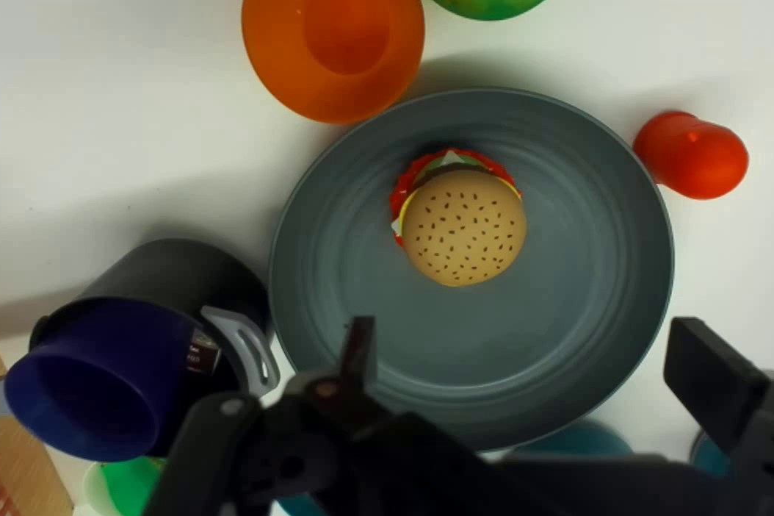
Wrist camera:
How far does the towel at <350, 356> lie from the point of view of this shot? no towel in this image
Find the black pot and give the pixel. <177, 279>
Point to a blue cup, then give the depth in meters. <89, 382>, 0.315 metres
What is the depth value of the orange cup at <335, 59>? 0.307 metres
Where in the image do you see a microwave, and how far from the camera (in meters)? not in the image
